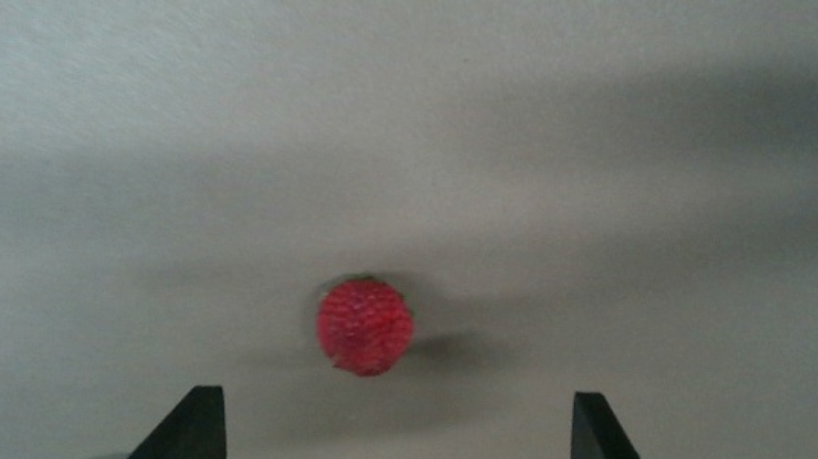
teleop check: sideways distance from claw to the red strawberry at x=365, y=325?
Left: 1.2 cm.
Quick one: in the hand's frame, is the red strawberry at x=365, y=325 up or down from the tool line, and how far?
Up: 2.3 cm.
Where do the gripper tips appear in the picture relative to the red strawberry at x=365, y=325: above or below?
Below.
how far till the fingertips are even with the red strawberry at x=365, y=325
Around 1.9 cm.
